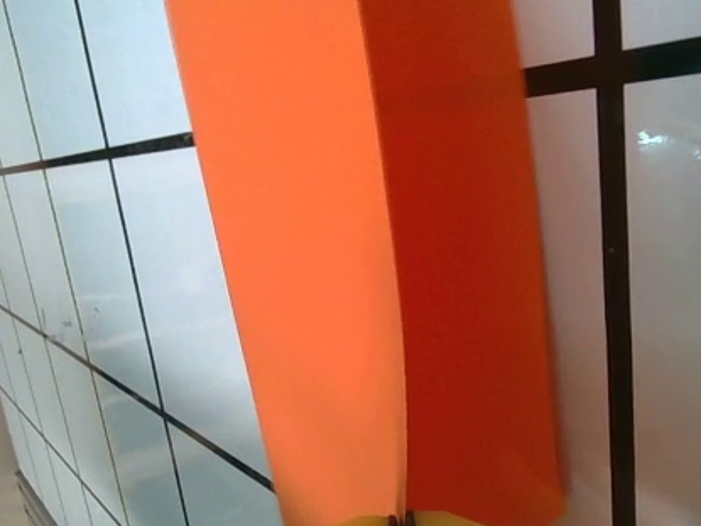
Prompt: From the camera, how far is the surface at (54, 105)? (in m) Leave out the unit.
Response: 0.285

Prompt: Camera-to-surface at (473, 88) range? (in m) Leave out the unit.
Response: 0.097

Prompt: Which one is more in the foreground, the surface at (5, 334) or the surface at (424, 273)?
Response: surface at (424, 273)

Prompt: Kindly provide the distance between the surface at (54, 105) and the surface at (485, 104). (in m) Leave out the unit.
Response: 0.239

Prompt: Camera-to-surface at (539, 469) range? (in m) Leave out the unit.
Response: 0.102

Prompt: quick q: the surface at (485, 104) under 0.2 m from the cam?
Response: Yes

